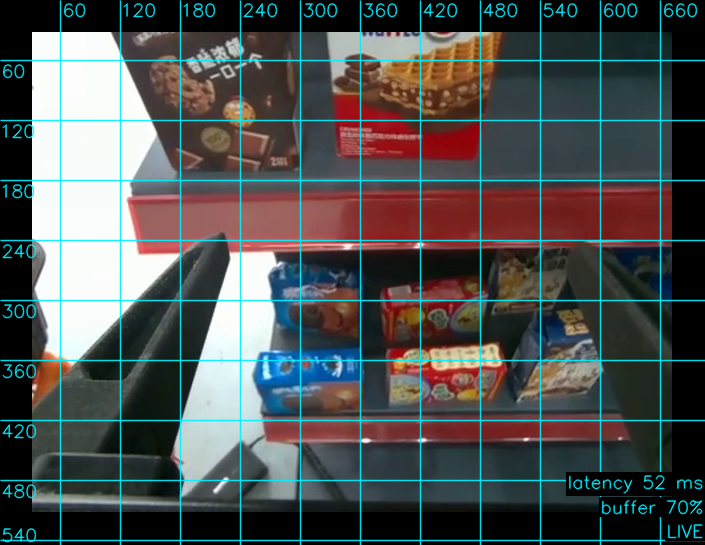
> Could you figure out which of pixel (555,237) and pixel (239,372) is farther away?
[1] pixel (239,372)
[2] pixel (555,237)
1
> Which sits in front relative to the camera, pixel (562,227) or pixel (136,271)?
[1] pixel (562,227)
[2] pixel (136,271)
1
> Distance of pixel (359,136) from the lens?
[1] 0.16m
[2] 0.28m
2
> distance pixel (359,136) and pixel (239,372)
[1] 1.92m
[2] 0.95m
2
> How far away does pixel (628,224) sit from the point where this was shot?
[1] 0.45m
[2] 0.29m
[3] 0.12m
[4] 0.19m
2
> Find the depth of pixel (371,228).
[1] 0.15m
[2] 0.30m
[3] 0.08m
2
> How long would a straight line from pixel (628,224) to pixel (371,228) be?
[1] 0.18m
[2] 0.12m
1
